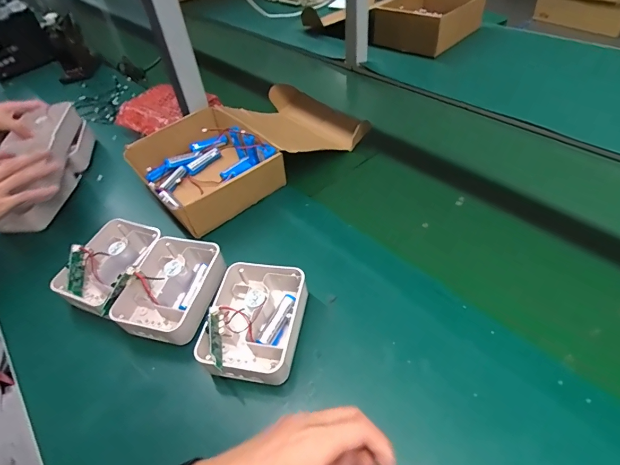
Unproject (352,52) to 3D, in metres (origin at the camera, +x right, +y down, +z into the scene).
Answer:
(0.100, -0.424, 0.885)

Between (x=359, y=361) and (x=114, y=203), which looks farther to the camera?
(x=114, y=203)

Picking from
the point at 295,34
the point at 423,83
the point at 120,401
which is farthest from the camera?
the point at 295,34

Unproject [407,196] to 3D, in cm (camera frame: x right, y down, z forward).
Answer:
(15.7, -5.7, 60.1)

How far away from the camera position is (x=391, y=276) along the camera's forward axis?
49.3cm

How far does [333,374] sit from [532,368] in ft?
0.663

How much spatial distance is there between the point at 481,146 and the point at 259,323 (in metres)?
0.540

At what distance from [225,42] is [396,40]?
22.84 inches

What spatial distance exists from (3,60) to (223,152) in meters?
0.809

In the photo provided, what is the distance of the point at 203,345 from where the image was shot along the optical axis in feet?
1.306

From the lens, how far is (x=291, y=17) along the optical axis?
3.645 feet

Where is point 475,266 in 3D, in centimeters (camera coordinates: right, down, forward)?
(21.5, 4.4, 48.7)

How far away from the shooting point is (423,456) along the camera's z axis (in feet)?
1.155

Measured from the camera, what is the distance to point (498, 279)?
1.538 feet

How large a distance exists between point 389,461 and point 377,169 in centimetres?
47.4

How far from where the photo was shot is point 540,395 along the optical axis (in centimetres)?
36.1

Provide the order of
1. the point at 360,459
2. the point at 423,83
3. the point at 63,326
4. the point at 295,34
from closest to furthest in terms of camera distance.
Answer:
the point at 360,459 → the point at 63,326 → the point at 423,83 → the point at 295,34

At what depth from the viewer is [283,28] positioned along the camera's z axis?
1.147 meters

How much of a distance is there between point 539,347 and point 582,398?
0.057 metres

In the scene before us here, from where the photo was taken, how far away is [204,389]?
0.419m

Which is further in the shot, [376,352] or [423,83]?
[423,83]

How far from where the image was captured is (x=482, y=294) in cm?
45.7

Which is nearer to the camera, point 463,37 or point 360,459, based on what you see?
point 360,459
